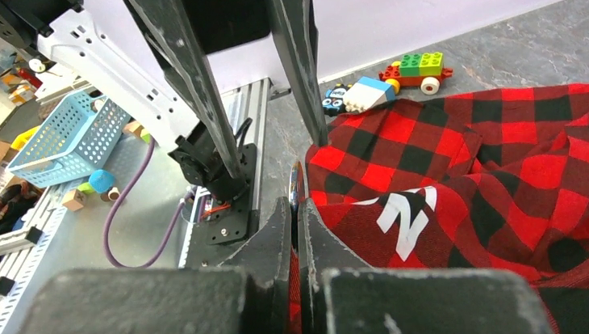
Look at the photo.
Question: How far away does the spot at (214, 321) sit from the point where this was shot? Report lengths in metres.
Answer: 0.031 metres

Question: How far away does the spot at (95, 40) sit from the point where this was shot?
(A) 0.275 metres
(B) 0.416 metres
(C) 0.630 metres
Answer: (B) 0.416 metres

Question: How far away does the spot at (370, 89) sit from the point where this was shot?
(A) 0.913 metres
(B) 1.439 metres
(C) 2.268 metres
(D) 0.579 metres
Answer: (D) 0.579 metres

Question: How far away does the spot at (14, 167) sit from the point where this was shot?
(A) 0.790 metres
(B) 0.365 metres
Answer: (A) 0.790 metres

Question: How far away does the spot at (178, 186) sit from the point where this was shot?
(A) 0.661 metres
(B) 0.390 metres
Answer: (A) 0.661 metres

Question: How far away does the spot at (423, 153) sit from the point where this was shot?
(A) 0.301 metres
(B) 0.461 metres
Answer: (B) 0.461 metres

